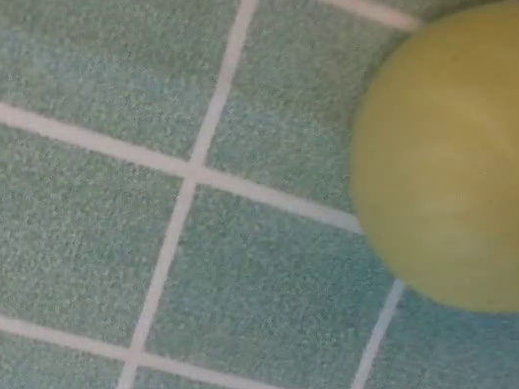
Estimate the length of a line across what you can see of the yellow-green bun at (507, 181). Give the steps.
Actual size ≈ 5.5 cm
Edges: (507, 3), (507, 311)
Size in the image = 311 - 3 = 308 px
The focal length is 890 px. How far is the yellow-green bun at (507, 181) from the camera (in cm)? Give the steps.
Depth = focal length × actual size / size in the image = 890 × 5.5 / 308 = 15.9 cm
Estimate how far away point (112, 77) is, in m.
0.168
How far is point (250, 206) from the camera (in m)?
0.178
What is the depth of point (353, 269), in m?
0.185
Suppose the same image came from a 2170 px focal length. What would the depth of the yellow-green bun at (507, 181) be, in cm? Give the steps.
Depth = focal length × actual size / size in the image = 2170 × 5.5 / 308 = 38.8 cm
